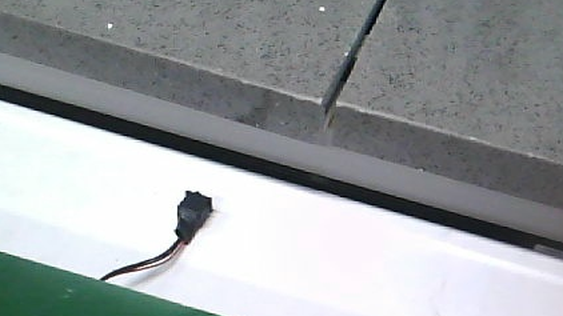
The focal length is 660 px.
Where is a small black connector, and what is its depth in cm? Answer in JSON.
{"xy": [196, 207], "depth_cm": 48.9}
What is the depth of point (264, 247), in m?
0.48
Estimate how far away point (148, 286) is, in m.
0.45
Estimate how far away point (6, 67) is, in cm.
52.9
